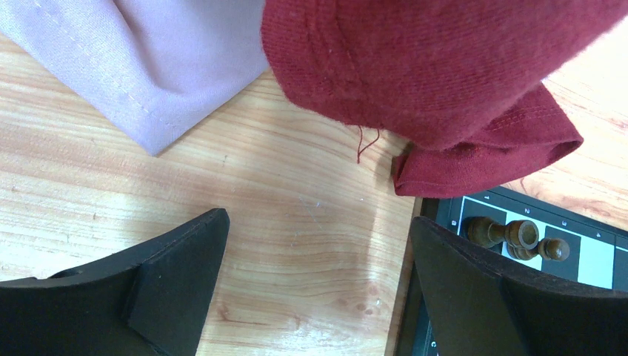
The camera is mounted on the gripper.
[INFO] estimated depth of the spot at pixel (529, 236): 150 mm
[INFO] estimated depth of the spot at pixel (157, 149): 140 mm
[INFO] estimated depth of the spot at pixel (159, 146): 140 mm
